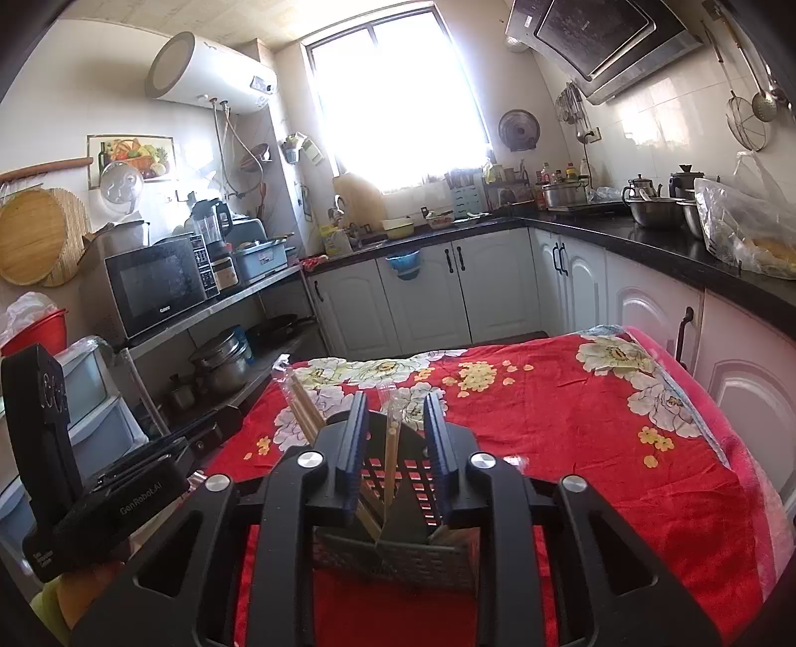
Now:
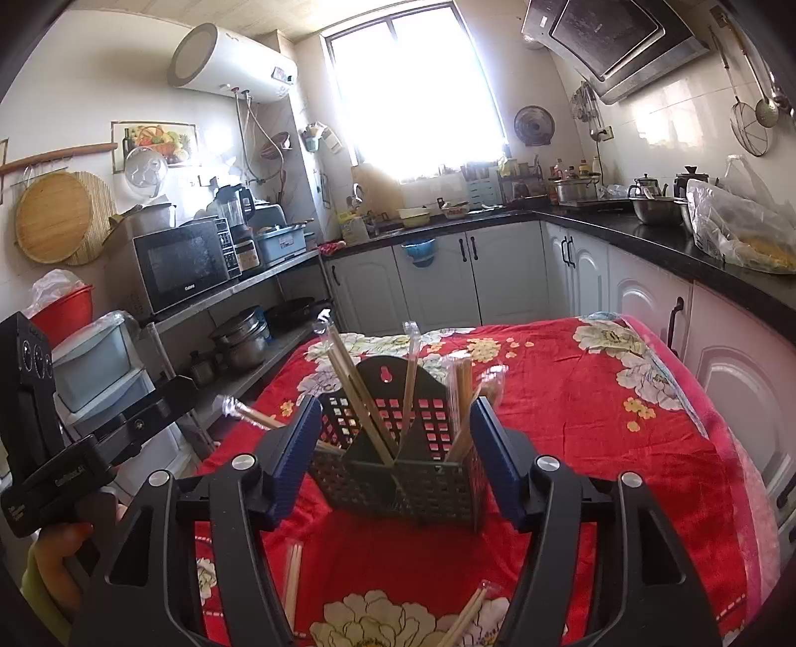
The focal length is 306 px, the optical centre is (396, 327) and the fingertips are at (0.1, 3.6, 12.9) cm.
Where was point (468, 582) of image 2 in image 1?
out of view
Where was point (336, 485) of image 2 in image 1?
[315, 549]
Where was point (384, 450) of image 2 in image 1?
[366, 515]
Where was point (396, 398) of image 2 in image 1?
[377, 458]
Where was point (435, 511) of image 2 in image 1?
[429, 579]
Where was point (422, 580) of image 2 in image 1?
out of view
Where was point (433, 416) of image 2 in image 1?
[423, 477]
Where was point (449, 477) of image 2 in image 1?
[445, 558]
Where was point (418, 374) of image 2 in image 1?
[401, 433]
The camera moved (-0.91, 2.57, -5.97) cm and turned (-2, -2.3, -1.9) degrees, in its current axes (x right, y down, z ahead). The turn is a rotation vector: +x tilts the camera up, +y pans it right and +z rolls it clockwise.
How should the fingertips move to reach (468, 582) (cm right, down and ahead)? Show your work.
Match in image 1: out of view, so can't triangulate
Estimated depth ≈ 18.7 cm
Right of the camera ≈ 6.2 cm
Down from the camera ≈ 21.8 cm
Offset = (right, down, depth) − fingertips = (6.2, 21.8, 18.7) − (0.1, 3.6, 12.9) = (6.1, 18.2, 5.8) cm
Between the fingers? no
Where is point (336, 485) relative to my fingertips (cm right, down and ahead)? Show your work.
Match in image 1: (315, 549)
Lens distortion: too large to triangulate
Estimated depth ≈ 28.1 cm
Right of the camera ≈ -6.2 cm
Down from the camera ≈ 16.4 cm
Offset = (right, down, depth) − fingertips = (-6.2, 16.4, 28.1) − (0.1, 3.6, 12.9) = (-6.3, 12.8, 15.2) cm
Between the fingers? no
